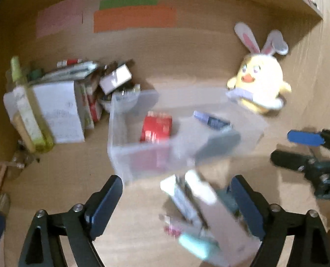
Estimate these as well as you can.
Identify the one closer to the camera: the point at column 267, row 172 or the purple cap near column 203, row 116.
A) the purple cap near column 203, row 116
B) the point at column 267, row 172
B)
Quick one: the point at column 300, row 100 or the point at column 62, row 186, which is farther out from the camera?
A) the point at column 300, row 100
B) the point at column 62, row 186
A)
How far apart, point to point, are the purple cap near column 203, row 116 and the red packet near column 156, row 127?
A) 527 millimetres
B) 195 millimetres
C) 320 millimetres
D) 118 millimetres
D)
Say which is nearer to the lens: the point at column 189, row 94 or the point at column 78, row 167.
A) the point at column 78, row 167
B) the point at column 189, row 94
A)
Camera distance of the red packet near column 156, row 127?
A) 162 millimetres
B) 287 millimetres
B)
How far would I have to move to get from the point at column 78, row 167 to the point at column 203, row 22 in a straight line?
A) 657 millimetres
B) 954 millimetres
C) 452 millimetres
C)
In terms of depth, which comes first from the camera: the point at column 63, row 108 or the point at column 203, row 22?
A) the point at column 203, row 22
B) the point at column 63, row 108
B)
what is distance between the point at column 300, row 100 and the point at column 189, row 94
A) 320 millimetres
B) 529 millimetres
A)
